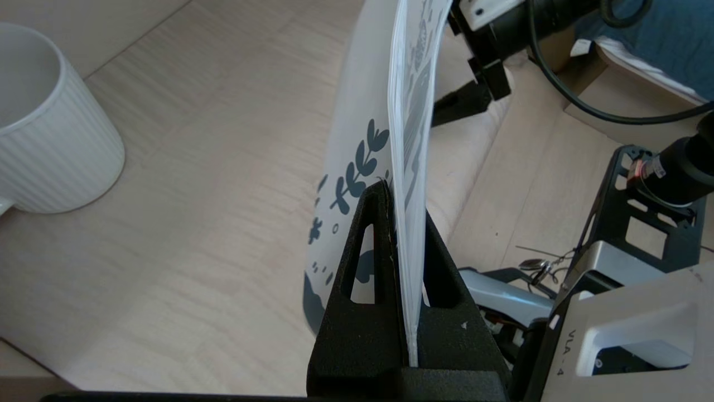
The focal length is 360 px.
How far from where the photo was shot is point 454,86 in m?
0.391

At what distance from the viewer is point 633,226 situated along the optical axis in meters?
0.550

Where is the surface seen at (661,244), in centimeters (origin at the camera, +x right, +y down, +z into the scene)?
(46.4, 5.6, 54.8)

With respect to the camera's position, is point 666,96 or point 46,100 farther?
point 666,96

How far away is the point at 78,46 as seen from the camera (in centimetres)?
31.0

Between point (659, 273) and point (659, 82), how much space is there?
3.293ft

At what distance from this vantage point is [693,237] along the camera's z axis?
54.7 cm

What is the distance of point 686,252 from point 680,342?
26.5cm

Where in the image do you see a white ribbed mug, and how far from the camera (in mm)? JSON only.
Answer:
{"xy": [50, 145], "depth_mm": 218}

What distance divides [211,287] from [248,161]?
0.111 m

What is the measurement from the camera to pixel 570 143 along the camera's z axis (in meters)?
1.447

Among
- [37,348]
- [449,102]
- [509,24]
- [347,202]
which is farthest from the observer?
[449,102]

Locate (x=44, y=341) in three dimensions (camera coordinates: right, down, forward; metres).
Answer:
(-0.204, 0.087, 0.233)

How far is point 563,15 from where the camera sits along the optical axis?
0.923ft

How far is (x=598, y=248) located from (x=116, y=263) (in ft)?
1.901

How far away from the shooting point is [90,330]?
0.787 ft

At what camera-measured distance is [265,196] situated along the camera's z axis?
0.302 m
